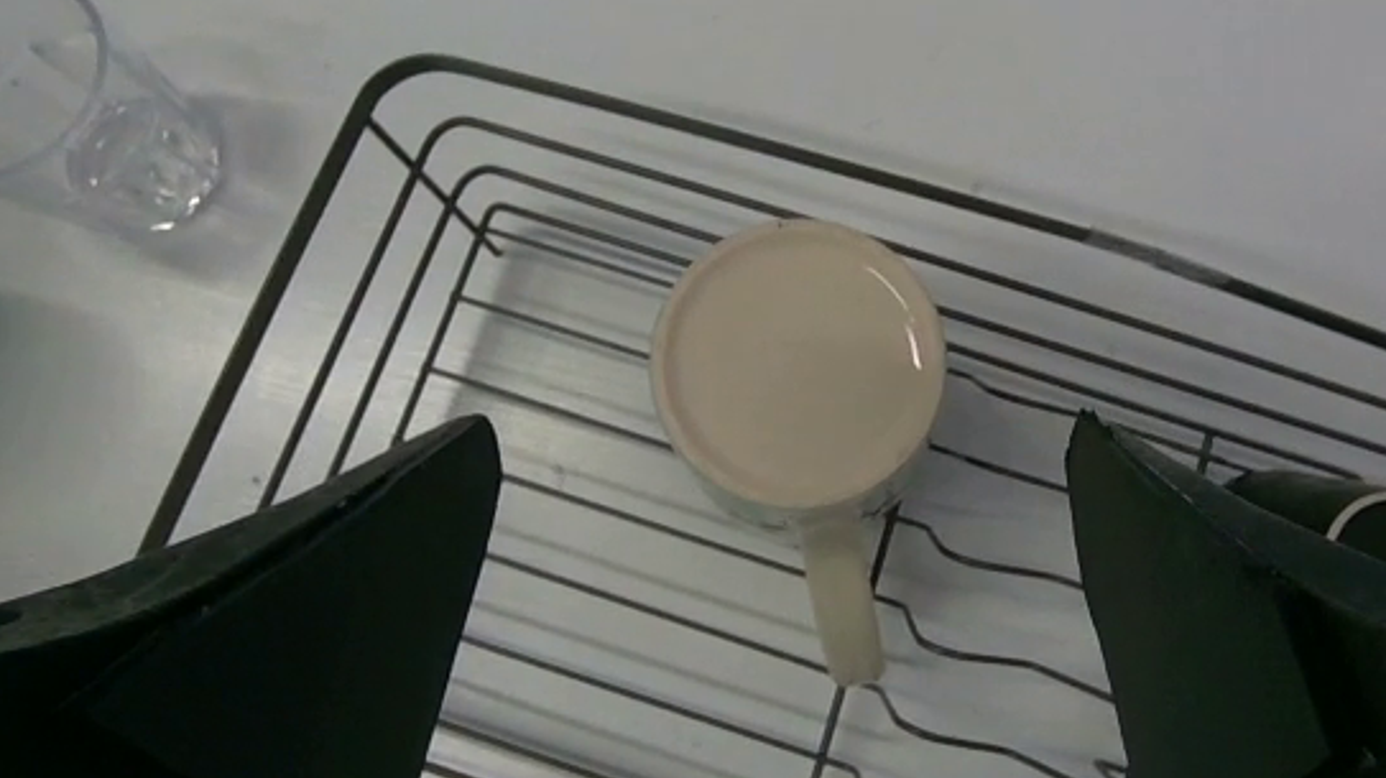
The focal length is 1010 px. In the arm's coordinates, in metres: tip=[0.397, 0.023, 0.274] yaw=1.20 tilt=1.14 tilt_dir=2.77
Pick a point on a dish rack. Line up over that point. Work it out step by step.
Dish rack: pixel (649, 761)
Going straight down, the gripper lands at: (792, 496)
Error right in the picture ~ -0.056 m
Error up in the picture ~ -0.087 m
Picture right, in the arm's axes = (cos(yaw), sin(yaw)) = (cos(1.20), sin(1.20)) = (0.362, 0.932)
Picture up, in the arm's axes = (-sin(yaw), cos(yaw)) = (-0.932, 0.362)
Move = error right * picture right + error up * picture up = -0.056 * (0.362, 0.932) + (-0.087) * (-0.932, 0.362) = (0.061, -0.084) m
Goal = tip + move = (0.397, 0.023) + (0.061, -0.084) = (0.458, -0.061) m
Distance to move = sqrt(0.061**2 + (-0.084)**2) = 0.104 m
Lined up before the move (within 0.02 m)? 0.104 >= 0.02, so no
